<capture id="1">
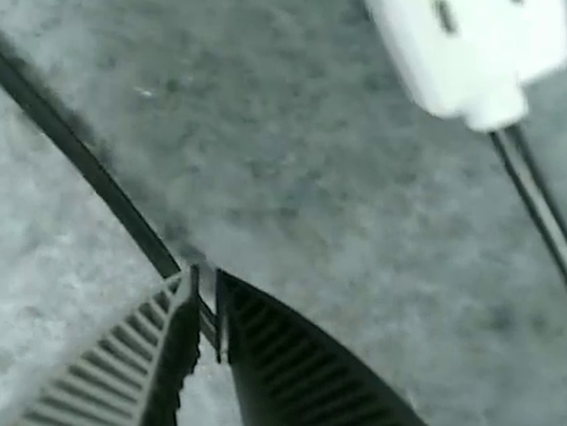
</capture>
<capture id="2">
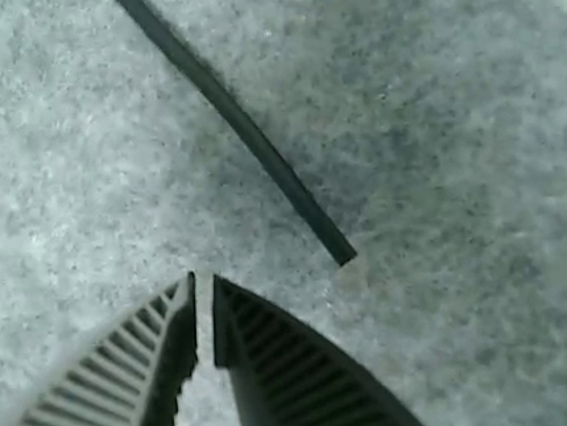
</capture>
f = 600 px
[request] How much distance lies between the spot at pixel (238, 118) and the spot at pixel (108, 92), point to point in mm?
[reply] 31 millimeters.
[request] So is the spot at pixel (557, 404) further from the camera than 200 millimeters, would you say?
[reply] No.
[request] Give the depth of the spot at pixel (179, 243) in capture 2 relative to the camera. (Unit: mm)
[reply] 140 millimeters.
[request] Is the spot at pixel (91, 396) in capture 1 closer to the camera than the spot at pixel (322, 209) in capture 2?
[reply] Yes.
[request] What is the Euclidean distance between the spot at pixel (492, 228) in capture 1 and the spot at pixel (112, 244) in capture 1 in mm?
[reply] 81 millimeters.
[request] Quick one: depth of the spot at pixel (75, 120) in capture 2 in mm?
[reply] 138 millimeters.
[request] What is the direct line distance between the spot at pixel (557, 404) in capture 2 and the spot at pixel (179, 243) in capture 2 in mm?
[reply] 93 millimeters.
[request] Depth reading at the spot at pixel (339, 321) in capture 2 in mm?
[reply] 141 millimeters.
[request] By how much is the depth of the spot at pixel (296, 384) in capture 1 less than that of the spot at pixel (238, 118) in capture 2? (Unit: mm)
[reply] 39 millimeters.
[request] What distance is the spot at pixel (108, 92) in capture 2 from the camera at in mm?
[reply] 136 millimeters.
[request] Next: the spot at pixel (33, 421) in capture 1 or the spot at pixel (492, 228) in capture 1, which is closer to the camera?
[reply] The spot at pixel (33, 421) in capture 1.
